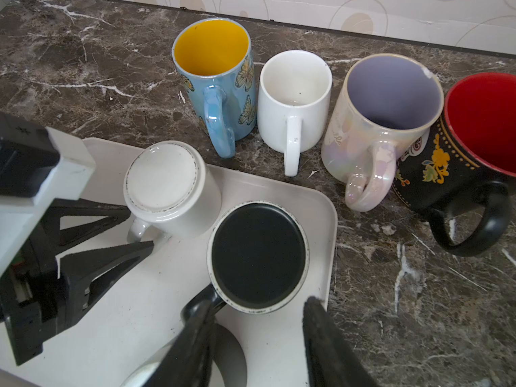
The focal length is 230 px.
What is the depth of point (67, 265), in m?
0.155
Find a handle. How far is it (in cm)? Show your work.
Position in the image: (373, 170)
Edges: (354, 210), (389, 143)
Size in pixels = √((389 − 354)² + (210 − 143)²) = 76 px
Real size ≈ 6.8 cm
Depth = focal length × real size / size in pixels = 230 × 6.8 / 76 = 20.6 cm
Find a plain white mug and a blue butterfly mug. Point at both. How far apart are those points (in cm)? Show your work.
Plain white mug: pixel (296, 75), depth ≈ 29.2 cm
Blue butterfly mug: pixel (211, 49), depth ≈ 27.8 cm
Gap in the image plane ≈ 11.0 cm
Depth gap = 29.2 − 27.8 = 1.4 cm
Straight-line distance = √(gap in the image plane² + depth gap²) = √(11.0² + 1.4²) = 11.1 cm
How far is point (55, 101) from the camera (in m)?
0.376
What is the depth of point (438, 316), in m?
0.237
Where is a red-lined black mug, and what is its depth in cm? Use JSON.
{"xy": [504, 141], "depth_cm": 23.7}
